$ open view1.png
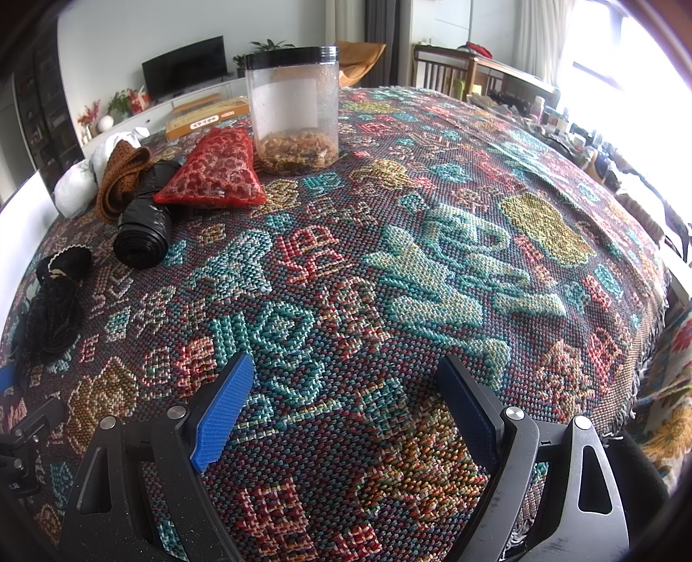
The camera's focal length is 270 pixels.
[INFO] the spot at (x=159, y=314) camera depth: 134 mm
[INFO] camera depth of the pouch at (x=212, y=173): 171 mm
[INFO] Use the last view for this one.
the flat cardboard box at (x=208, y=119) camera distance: 369 mm
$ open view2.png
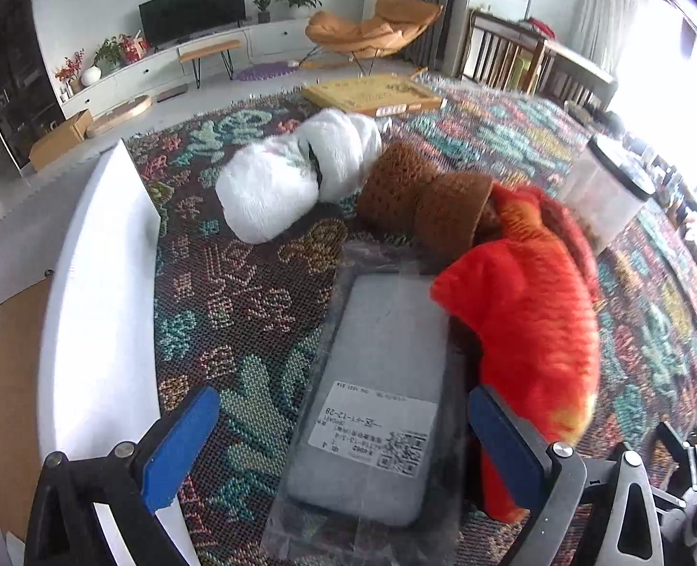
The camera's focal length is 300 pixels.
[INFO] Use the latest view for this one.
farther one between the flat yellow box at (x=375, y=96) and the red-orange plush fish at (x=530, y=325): the flat yellow box
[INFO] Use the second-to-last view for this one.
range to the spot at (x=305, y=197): 203 mm
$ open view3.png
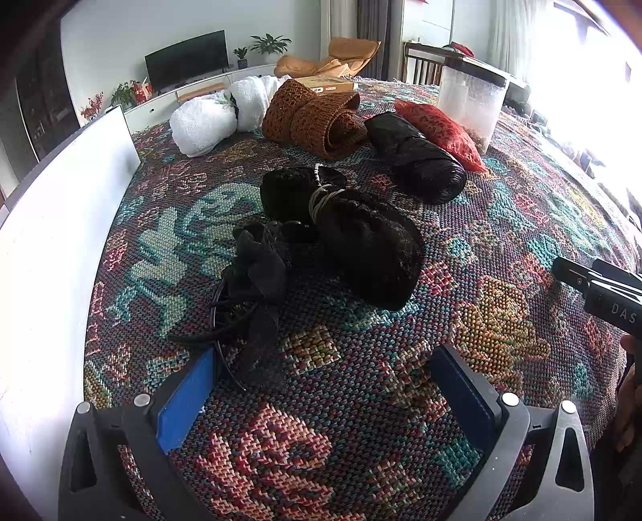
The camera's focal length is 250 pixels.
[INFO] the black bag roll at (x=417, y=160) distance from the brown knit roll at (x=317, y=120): 92 mm
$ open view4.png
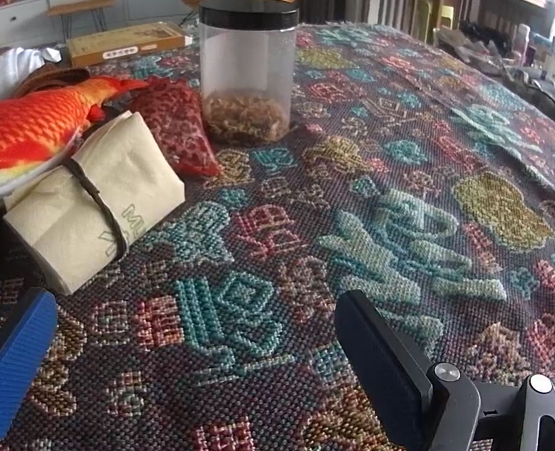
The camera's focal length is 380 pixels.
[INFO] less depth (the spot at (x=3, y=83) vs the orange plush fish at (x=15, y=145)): the orange plush fish at (x=15, y=145)
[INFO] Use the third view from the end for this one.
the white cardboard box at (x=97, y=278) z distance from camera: 123 mm
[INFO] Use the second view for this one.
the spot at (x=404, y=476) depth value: 113 mm
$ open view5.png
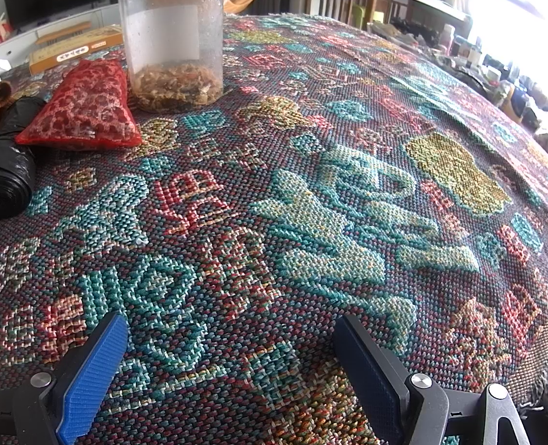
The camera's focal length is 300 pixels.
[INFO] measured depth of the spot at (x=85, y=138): 162 mm
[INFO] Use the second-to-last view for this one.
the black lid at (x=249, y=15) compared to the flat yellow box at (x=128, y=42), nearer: the black lid
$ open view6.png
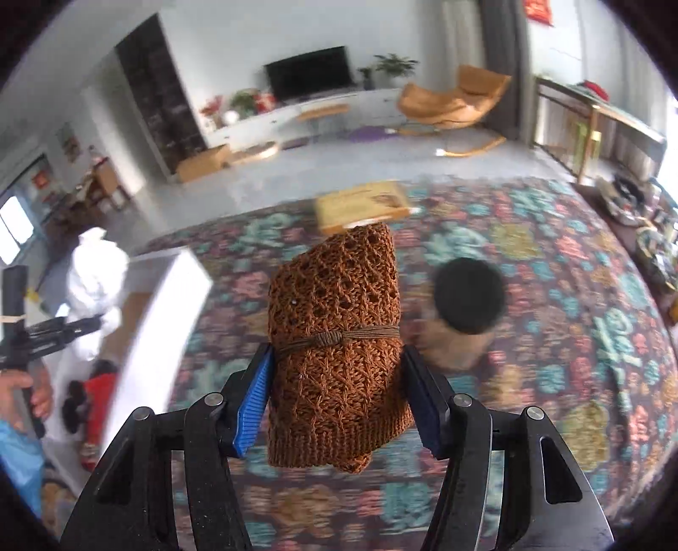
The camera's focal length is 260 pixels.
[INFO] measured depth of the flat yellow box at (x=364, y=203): 515 mm
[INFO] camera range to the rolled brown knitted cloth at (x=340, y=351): 101 mm
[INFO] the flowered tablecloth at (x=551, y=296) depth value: 309 mm
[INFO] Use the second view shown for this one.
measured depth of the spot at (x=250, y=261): 224 mm
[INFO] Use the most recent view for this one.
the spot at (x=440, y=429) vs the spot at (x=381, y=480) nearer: the spot at (x=440, y=429)
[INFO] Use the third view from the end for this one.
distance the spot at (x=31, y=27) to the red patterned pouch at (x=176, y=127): 2823 mm
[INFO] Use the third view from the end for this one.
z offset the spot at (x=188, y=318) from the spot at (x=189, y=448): 52 mm
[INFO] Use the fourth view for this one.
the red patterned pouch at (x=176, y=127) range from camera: 268 mm
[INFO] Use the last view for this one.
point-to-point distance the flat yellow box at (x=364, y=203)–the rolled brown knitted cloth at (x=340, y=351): 457 mm
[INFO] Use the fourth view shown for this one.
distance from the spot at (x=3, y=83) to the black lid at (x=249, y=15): 280 mm
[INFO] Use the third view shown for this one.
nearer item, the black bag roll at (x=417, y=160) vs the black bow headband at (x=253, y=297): the black bow headband
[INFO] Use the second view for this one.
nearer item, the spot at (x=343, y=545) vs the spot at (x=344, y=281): the spot at (x=343, y=545)
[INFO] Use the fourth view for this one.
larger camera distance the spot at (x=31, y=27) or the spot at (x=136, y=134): the spot at (x=31, y=27)
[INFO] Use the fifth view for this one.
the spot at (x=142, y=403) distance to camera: 88 mm
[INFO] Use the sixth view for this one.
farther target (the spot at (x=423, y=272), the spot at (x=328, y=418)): the spot at (x=423, y=272)
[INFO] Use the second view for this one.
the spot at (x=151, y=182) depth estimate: 282 mm
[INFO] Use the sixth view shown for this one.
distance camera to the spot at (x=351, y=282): 113 mm
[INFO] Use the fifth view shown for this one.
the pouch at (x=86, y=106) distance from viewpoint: 161 mm
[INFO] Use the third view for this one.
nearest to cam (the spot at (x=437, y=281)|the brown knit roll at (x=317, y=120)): the spot at (x=437, y=281)
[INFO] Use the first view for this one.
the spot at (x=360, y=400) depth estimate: 108 mm
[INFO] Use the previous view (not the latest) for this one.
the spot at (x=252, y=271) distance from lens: 134 mm
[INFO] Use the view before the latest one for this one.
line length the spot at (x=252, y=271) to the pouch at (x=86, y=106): 154 mm
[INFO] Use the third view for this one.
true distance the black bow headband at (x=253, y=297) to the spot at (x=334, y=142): 168 mm
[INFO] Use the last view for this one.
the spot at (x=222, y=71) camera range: 2006 mm
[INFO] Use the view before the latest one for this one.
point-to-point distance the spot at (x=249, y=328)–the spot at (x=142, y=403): 53 mm
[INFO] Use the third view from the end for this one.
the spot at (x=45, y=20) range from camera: 2071 mm
